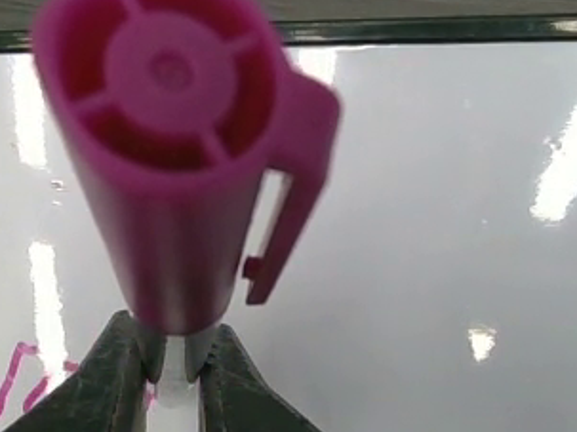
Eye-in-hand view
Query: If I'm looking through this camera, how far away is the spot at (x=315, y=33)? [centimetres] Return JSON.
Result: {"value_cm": 17.5}
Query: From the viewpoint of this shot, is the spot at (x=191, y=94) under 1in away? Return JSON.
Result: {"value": false}
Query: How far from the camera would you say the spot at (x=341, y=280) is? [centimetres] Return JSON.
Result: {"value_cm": 18.1}
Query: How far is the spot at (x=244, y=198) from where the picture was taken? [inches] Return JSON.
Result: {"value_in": 2.4}
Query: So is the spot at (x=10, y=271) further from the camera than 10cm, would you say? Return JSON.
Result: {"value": true}
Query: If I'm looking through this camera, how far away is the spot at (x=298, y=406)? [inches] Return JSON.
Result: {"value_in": 7.3}
